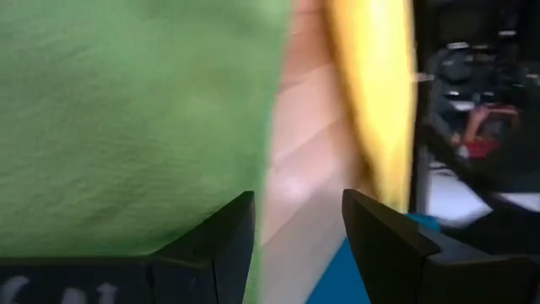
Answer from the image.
Lateral offset direction of the cloth at x=139, y=78 relative to the TCP: left or right? Reply in plain English.
The cloth at x=139, y=78 lies to the gripper's left.
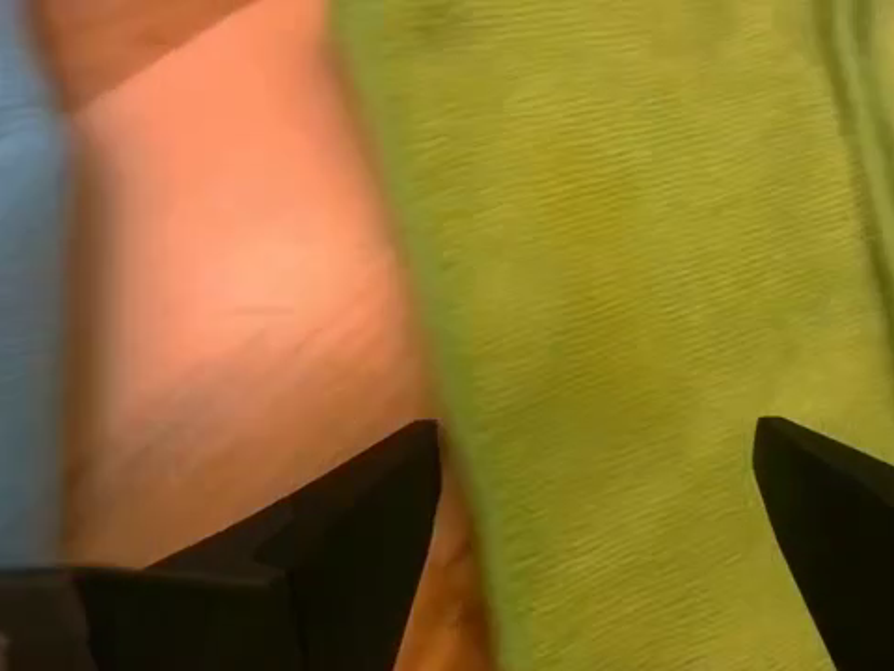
Lateral offset direction of the cloth at x=0, y=148 relative to the TCP: left or right? Reply in plain English.
The cloth at x=0, y=148 lies to the gripper's left.
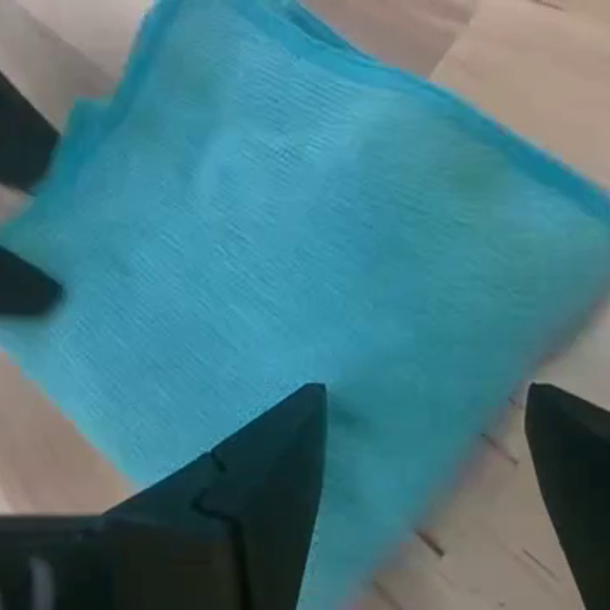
Lateral offset direction of the towel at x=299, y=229 relative to the TCP: left or right? Reply in plain English.
The towel lies to the gripper's left.
